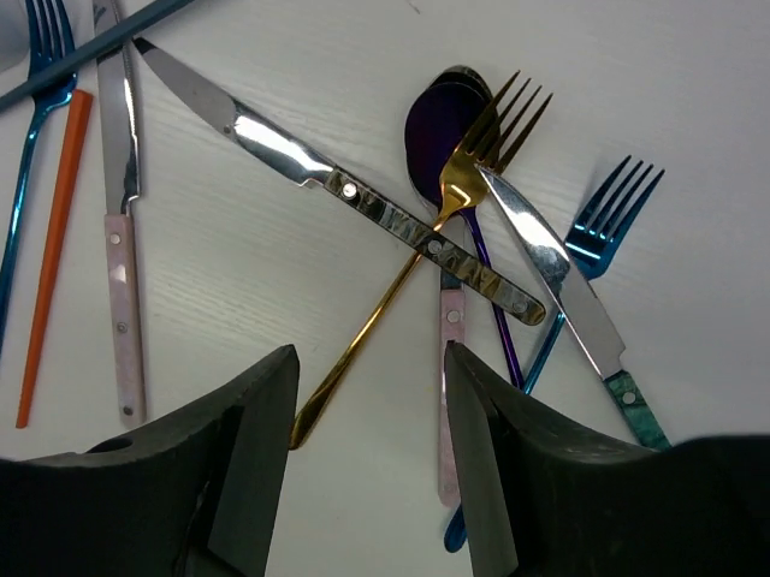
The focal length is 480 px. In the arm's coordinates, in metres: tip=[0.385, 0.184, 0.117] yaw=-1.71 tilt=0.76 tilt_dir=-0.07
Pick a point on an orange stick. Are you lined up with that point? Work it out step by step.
Orange stick: pixel (78, 114)
Going straight down, the gripper lands at: (390, 309)
Error right in the picture ≈ -0.150 m
Error up in the picture ≈ 0.098 m
Picture right, in the arm's axes = (cos(yaw), sin(yaw)) = (cos(-1.71), sin(-1.71)) = (-0.139, -0.990)
Picture up, in the arm's axes = (-sin(yaw), cos(yaw)) = (0.990, -0.139)
Move = error right · picture right + error up · picture up = -0.150 · (-0.139, -0.990) + 0.098 · (0.990, -0.139) = (0.118, 0.135) m
Goal = tip + move = (0.385, 0.184) + (0.118, 0.135) = (0.503, 0.319) m
Length of the move = √(0.118² + 0.135²) = 0.179 m
Lined up (within 0.02 m)? 0.179 ≥ 0.02, so no
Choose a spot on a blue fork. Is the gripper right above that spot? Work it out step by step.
Blue fork: pixel (52, 41)
Going straight down, the gripper lands at: (390, 309)
Error right in the picture ≈ -0.158 m
Error up in the picture ≈ 0.131 m
Picture right, in the arm's axes = (cos(yaw), sin(yaw)) = (cos(-1.71), sin(-1.71)) = (-0.139, -0.990)
Picture up, in the arm's axes = (-sin(yaw), cos(yaw)) = (0.990, -0.139)
Move = error right · picture right + error up · picture up = -0.158 · (-0.139, -0.990) + 0.131 · (0.990, -0.139) = (0.152, 0.138) m
Goal = tip + move = (0.385, 0.184) + (0.152, 0.138) = (0.537, 0.322) m
Length of the move = √(0.152² + 0.138²) = 0.205 m
Lined up (within 0.02 m)? 0.205 ≥ 0.02, so no
